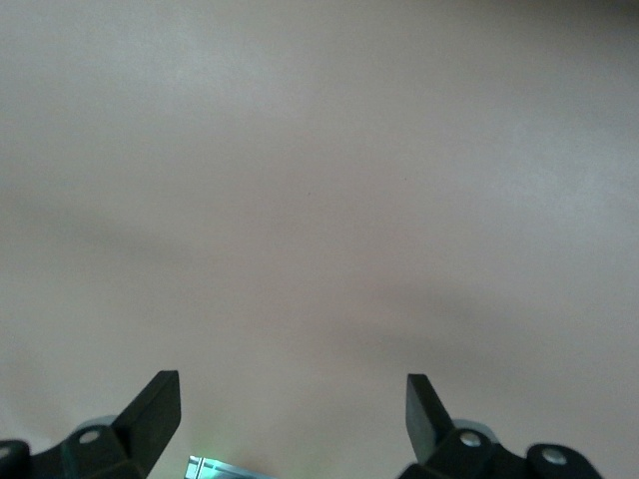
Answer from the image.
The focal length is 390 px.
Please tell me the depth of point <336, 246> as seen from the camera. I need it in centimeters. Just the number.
58.1

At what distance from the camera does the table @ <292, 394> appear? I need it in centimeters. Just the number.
63.5

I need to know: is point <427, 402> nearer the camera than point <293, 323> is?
yes

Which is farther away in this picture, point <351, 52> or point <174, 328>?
point <174, 328>

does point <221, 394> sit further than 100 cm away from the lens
no

